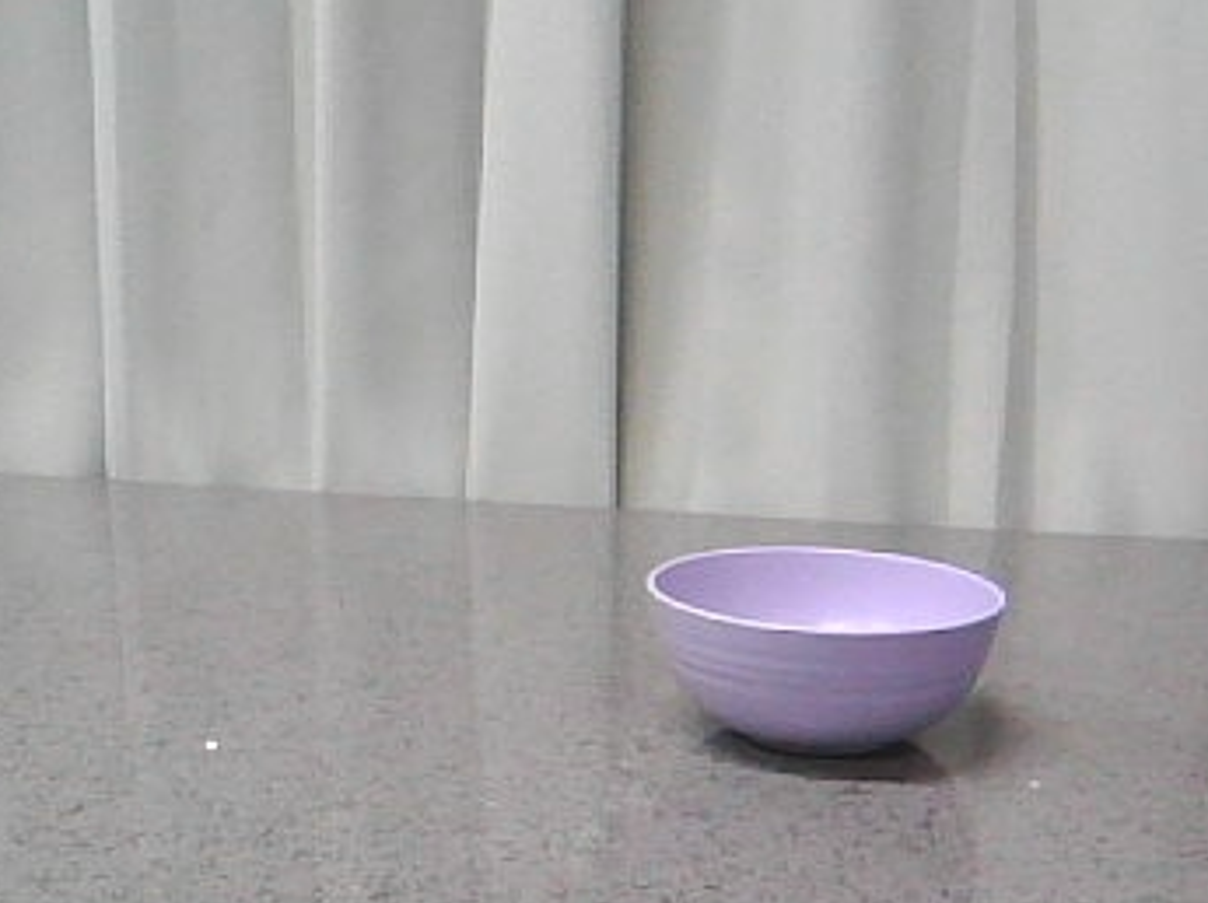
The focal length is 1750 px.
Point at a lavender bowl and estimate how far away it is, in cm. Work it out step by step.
Location: (817, 649)
Endpoints: (670, 651), (985, 651)
Span in pixels = 985 - 670 = 315 px
Physical span ≈ 11.1 cm
Distance from the camera = focal length · physical span / span in pixels = 1750 · 11.1 / 315 = 61.7 cm
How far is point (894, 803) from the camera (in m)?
0.596
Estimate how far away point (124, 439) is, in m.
1.102
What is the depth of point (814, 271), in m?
1.050
